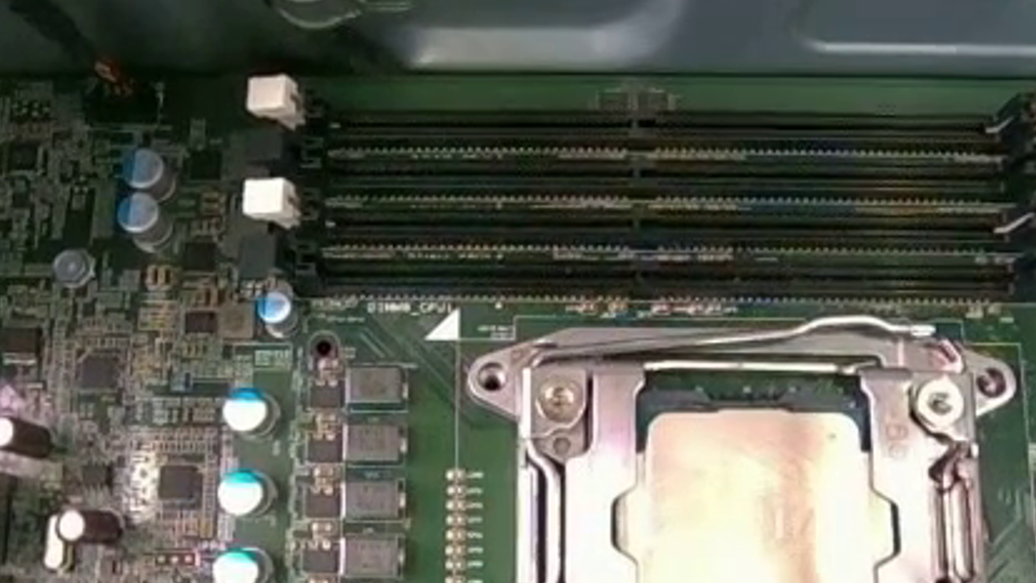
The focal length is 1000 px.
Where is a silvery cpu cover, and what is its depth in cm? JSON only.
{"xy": [571, 531], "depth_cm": 17.7}
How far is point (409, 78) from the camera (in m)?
0.20
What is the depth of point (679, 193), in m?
0.19
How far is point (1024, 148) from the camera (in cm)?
18.2
